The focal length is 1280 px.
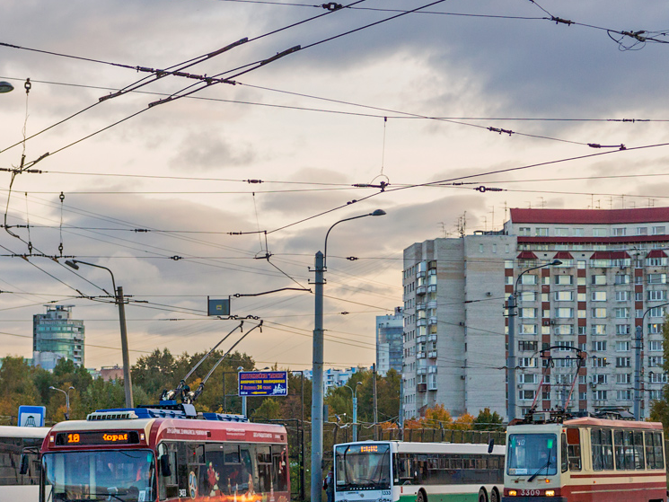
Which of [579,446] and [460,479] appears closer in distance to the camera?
[579,446]

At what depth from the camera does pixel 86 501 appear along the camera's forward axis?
2267 centimetres

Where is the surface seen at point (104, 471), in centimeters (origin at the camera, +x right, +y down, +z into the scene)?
(-409, 394, 2293)

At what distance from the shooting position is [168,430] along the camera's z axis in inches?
938

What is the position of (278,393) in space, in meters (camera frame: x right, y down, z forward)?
(-2.60, 6.67, 59.82)

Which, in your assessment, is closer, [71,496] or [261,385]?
[71,496]

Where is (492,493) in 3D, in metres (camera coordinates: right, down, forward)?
(6.12, 9.39, 49.16)

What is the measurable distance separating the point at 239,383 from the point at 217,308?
19.3 m

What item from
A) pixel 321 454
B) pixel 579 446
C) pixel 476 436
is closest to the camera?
pixel 579 446

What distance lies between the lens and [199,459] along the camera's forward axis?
82.3 feet

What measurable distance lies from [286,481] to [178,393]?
425 cm

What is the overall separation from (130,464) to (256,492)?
18.1 ft

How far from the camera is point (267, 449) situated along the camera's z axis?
28984mm

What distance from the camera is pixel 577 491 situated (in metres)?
34.1

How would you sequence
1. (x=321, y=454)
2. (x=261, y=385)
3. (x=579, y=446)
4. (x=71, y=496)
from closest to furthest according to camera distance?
(x=71, y=496) → (x=579, y=446) → (x=321, y=454) → (x=261, y=385)

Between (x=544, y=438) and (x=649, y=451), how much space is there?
650cm

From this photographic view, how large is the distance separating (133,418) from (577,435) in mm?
15010

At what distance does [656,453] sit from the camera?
131ft

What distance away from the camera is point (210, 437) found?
2587 cm

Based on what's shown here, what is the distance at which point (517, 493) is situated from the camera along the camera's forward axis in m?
34.3

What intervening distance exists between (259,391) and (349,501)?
1742 centimetres

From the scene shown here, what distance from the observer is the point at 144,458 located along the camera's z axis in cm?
2300
